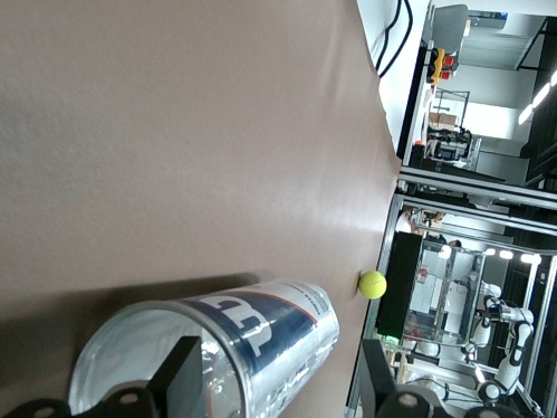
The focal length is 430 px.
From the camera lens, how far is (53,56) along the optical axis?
0.14 m

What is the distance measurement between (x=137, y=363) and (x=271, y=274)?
0.20 metres

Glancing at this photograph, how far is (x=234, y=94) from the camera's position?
0.840 feet

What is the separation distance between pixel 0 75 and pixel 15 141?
0.02 meters

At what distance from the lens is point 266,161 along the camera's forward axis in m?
0.32

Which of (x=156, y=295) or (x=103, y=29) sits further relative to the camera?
(x=156, y=295)

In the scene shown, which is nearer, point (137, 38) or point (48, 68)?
point (48, 68)

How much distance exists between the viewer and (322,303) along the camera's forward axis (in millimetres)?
278

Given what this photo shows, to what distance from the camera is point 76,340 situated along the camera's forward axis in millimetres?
173

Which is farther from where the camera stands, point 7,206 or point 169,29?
point 169,29

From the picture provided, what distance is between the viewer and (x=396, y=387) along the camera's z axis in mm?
121

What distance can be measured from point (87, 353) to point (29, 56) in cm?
11.1

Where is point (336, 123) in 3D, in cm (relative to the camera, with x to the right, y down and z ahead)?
(6.9, -10.1, 50.7)

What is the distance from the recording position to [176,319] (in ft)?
0.67

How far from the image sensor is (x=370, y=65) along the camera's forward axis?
0.63 meters

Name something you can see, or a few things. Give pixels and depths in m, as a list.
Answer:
- tennis can (214,369): 0.206 m

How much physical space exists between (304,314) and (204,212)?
80 millimetres

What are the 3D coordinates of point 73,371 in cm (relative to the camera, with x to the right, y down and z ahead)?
(-8.0, 6.3, 17.3)
